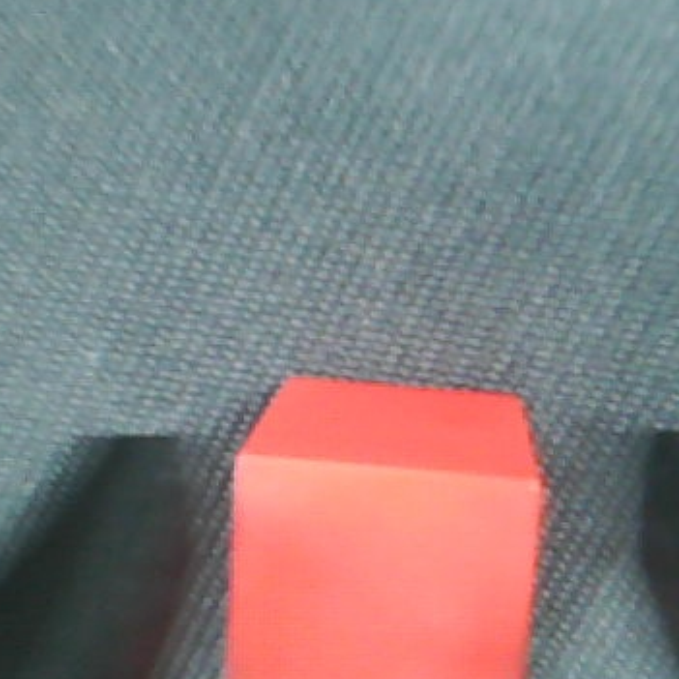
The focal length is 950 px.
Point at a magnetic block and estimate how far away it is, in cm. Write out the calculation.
Position in the image: (383, 558)
Edge pixels: (231, 553), (536, 568)
Size in pixels = √((536 - 231)² + (568 - 553)²) = 305 px
Real size ≈ 3.4 cm
Depth = focal length · real size / size in pixels = 950 · 3.4 / 305 = 10.6 cm
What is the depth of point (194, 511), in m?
0.125
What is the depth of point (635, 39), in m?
0.130
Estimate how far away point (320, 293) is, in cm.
13.6
